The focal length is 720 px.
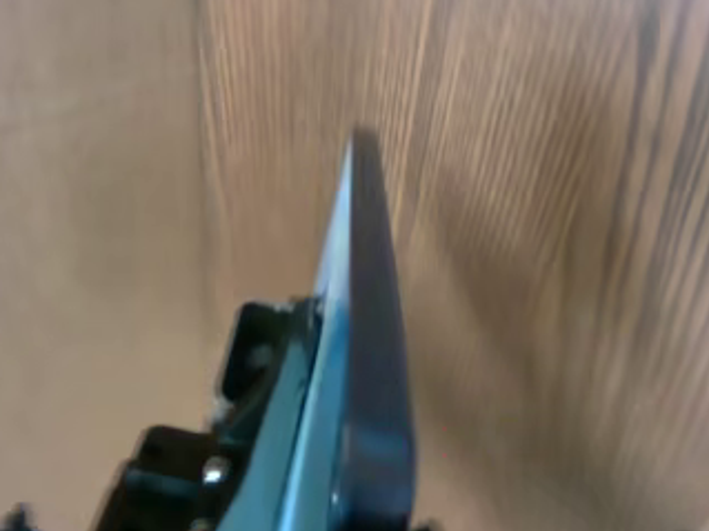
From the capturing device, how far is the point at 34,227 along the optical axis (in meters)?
0.42

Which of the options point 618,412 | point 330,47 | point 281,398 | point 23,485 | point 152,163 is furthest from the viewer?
point 23,485

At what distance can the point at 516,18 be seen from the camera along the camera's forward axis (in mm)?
309

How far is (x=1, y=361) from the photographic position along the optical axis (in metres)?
0.45

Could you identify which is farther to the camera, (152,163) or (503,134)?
(152,163)

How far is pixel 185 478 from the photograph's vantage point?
0.20m

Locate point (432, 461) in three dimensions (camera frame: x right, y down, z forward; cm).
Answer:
(5.2, 13.1, 47.6)

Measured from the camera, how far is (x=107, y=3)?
39.4cm

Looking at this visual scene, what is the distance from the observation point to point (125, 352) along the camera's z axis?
0.53m

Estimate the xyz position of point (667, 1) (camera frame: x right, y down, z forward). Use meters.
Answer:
(0.116, -0.097, 0.268)

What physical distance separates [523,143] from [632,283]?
8.1 centimetres

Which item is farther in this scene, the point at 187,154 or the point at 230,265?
the point at 230,265

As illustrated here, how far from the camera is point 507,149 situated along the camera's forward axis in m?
0.34

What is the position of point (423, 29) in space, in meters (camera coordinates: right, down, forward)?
(0.032, -0.109, 0.341)

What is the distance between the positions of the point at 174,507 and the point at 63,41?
28.1 centimetres

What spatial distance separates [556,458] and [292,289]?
204 mm

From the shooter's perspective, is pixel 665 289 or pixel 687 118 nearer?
pixel 687 118

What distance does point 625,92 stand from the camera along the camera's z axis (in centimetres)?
29.2

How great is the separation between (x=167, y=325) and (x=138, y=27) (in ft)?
0.74

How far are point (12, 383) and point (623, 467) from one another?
0.37m

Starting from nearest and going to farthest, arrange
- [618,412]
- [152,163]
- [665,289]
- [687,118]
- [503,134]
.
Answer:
[687,118] → [665,289] → [503,134] → [618,412] → [152,163]

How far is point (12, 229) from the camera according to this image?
16.19 inches

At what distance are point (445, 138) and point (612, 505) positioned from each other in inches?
8.66
